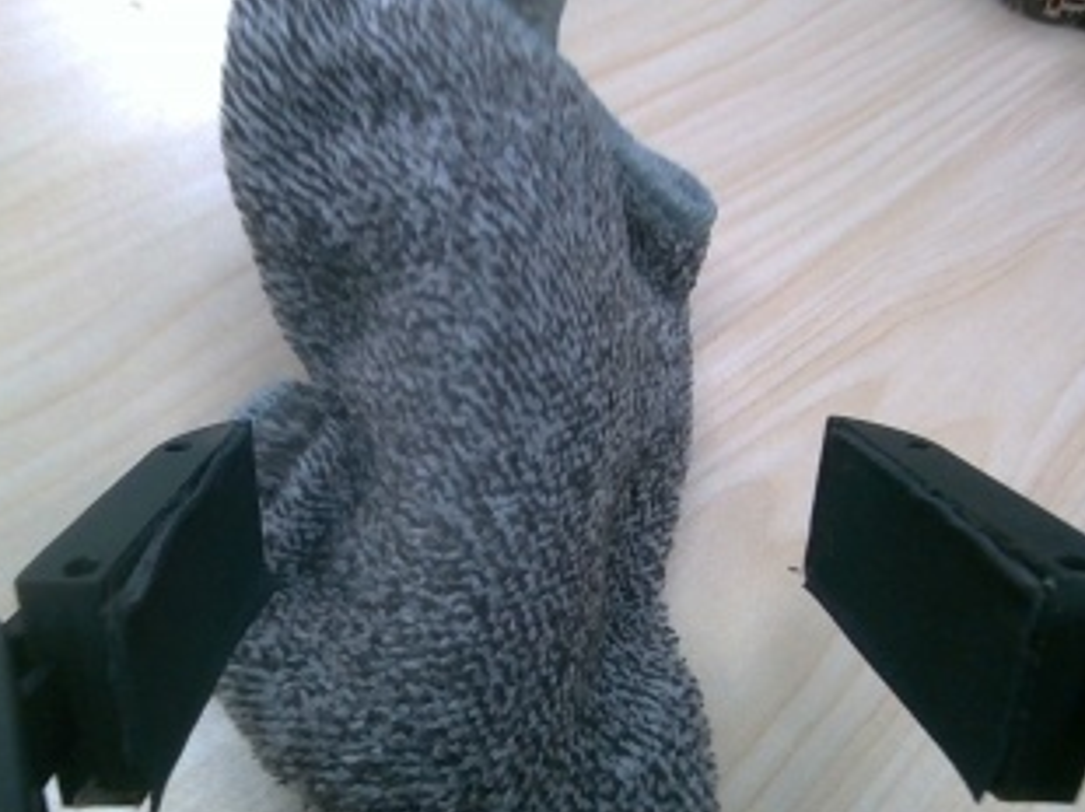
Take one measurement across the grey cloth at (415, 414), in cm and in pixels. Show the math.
Actual size ~ 7.6 cm
Endpoints: (250, 414), (687, 414)
Size in the image = 687 - 250 = 437 px
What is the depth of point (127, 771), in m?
0.066
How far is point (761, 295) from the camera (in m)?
0.180
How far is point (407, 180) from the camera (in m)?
0.108
